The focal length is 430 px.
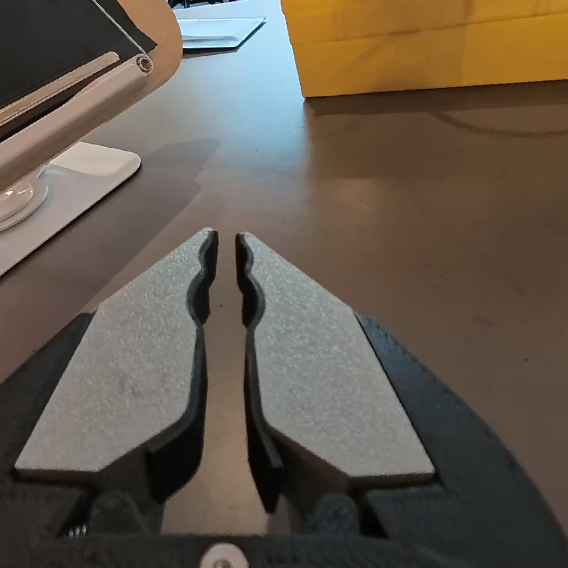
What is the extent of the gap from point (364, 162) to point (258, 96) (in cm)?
17.6

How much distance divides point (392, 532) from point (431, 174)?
27.6 cm

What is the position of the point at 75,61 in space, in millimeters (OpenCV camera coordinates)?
(-142, -151, 267)

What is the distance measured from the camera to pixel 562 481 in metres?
0.165

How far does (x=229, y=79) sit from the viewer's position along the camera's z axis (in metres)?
0.486

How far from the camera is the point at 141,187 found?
0.348 m

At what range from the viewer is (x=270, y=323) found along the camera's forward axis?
9.4cm

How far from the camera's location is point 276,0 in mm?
690

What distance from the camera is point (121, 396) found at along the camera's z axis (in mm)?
74

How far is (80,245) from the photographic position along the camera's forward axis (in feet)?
0.994

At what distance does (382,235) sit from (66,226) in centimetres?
24.0

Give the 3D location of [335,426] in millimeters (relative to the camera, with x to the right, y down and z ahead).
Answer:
(8, 23, 74)

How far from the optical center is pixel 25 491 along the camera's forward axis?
0.191ft

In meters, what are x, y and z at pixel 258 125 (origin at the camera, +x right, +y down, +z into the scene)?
(-0.027, -0.149, 0.393)

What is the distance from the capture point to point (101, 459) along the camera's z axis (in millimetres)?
63
